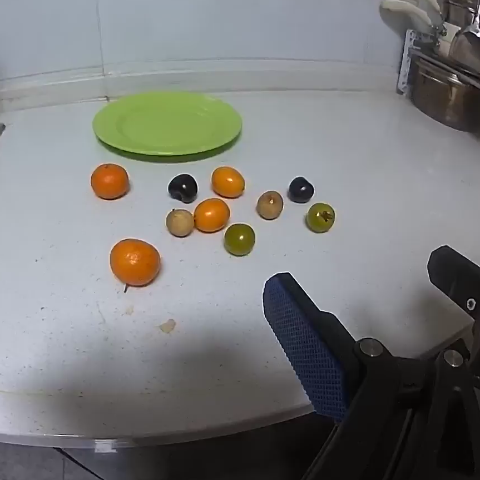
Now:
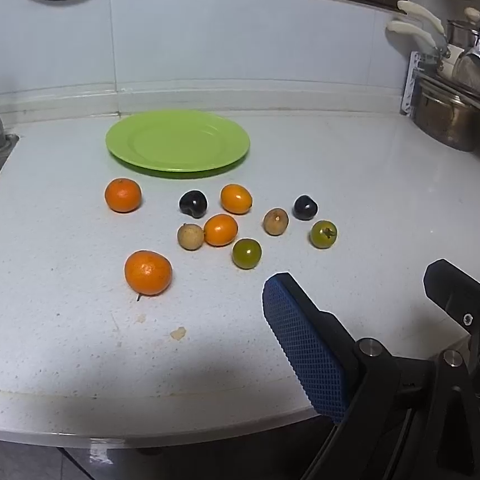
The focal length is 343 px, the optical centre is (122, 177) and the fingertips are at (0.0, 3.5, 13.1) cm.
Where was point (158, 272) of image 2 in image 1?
[146, 261]
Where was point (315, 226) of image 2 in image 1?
[312, 209]
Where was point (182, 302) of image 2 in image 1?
[173, 291]
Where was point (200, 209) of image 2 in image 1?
[190, 194]
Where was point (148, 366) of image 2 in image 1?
[137, 361]
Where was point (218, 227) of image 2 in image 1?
[209, 211]
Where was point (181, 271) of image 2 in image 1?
[170, 259]
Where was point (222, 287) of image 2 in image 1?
[214, 275]
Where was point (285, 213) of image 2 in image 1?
[280, 196]
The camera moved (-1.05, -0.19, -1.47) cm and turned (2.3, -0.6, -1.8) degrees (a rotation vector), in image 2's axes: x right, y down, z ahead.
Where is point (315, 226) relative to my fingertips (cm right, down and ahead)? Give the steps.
Same point in image 1: (312, 209)
Lens distortion: too large to triangulate
Estimated depth ≈ 30.6 cm
Right of the camera ≈ 19.7 cm
Down from the camera ≈ 5.0 cm
Offset = (right, down, depth) - fingertips = (19.7, 5.0, 30.6) - (0.0, 3.5, 13.1) = (19.7, 1.5, 17.5) cm
Is that point where the fingertips would close? no
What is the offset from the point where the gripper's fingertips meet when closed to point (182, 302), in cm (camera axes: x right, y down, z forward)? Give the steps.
Same point in image 1: (173, 291)
Lens distortion: small
Corrected for the turn = (173, 291) rotated by (-2.3, 0.6, 1.8) degrees = (174, 308)
Parallax in x = 174 - 182 = -8 px, too small to triangulate
Estimated depth ≈ 27.4 cm
Right of the camera ≈ 5.1 cm
Down from the camera ≈ 10.6 cm
Offset = (right, down, depth) - fingertips = (5.1, 10.6, 27.4) - (0.0, 3.5, 13.1) = (5.1, 7.1, 14.3) cm
Is that point where the fingertips would close? no
